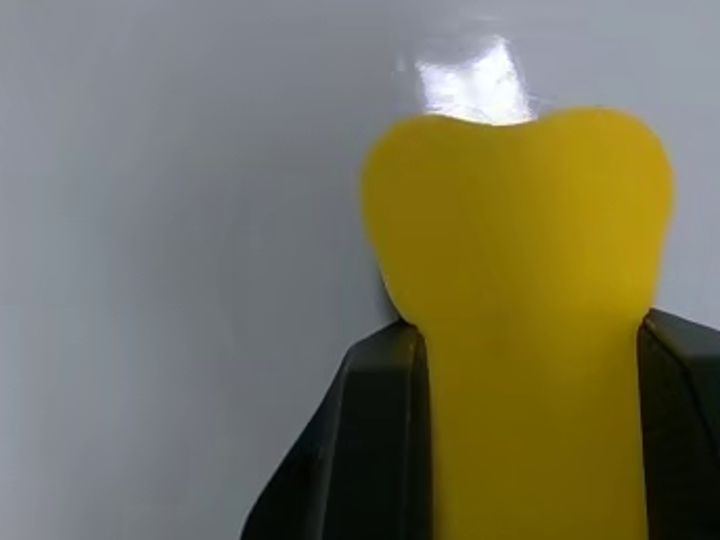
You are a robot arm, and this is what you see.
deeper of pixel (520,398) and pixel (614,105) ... pixel (614,105)
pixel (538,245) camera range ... 9.0cm
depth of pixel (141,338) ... 11.9cm
